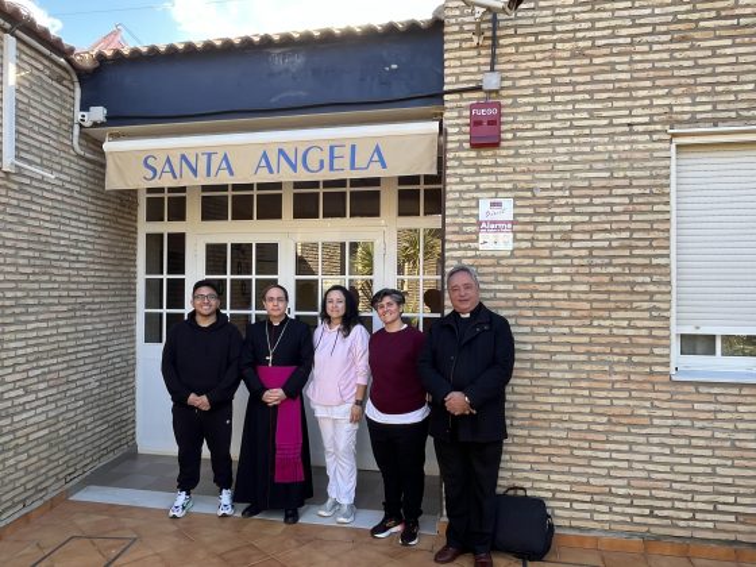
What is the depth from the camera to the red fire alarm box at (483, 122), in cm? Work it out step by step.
Edge pixels: (485, 101), (485, 148)
Actual size across the view ≈ 33.9 cm
Apparent size = 148 − 101 = 47 px
Focal length ≈ 530 px
Depth = focal length × actual size ÷ apparent size = 530 × 33.9 ÷ 47 = 382.3 cm
